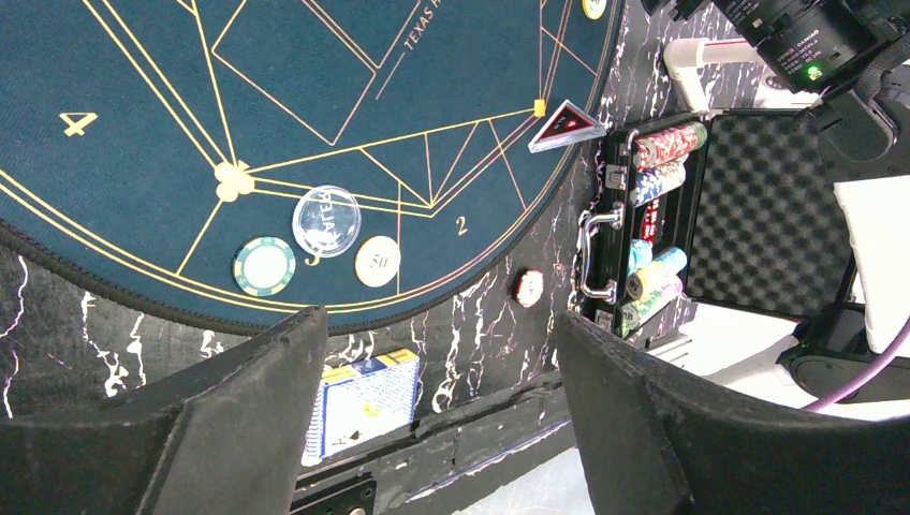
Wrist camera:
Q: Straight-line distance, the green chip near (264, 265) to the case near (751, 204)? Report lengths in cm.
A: 66.7 cm or so.
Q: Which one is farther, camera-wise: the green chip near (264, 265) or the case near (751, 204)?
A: The case is more distant.
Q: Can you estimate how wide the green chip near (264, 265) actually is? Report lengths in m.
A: It measures about 0.039 m.
